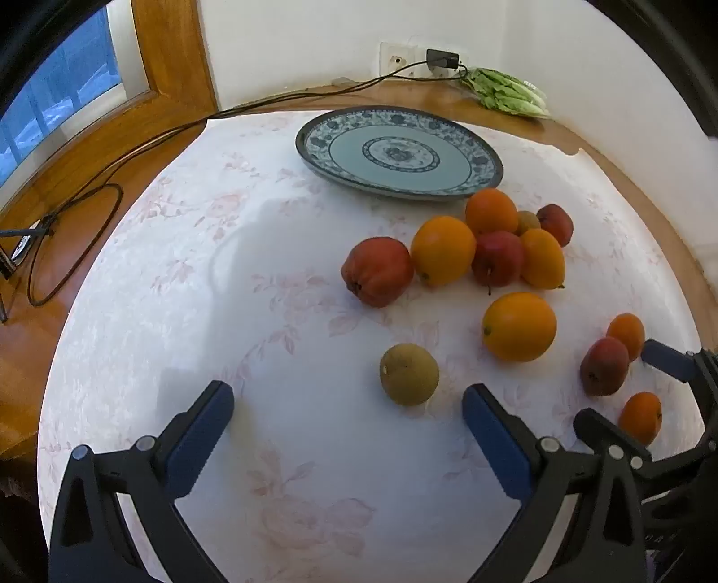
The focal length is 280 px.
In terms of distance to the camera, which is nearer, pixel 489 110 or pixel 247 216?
pixel 247 216

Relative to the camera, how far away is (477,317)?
5.19 inches

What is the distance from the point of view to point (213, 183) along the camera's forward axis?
0.197 m

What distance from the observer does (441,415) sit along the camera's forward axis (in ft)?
0.351

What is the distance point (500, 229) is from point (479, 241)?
2.4 cm

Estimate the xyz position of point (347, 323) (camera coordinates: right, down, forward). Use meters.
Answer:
(0.000, 0.008, 0.130)

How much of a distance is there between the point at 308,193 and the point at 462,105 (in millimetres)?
397

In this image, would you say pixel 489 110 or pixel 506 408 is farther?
pixel 489 110

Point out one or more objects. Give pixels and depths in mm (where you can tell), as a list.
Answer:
- big apple (377,271): 116 mm
- orange (442,250): 124 mm
- brownish-green fruit (409,375): 99 mm
- black cable (140,152)
- blue patterned plate (483,173): 189 mm
- flowered cloth (251,251): 153 mm

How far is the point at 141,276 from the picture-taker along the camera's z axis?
0.146 m

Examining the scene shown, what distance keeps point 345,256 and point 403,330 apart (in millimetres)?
53

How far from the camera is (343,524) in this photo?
0.083 m

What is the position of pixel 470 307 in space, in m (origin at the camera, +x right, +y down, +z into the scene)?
(0.064, 0.000, 0.135)

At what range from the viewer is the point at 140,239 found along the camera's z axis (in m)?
0.164

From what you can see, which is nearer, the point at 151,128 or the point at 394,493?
the point at 394,493

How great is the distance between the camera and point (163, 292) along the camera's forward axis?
13.9 centimetres

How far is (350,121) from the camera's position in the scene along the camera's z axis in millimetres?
236

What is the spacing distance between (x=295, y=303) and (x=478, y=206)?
117 millimetres
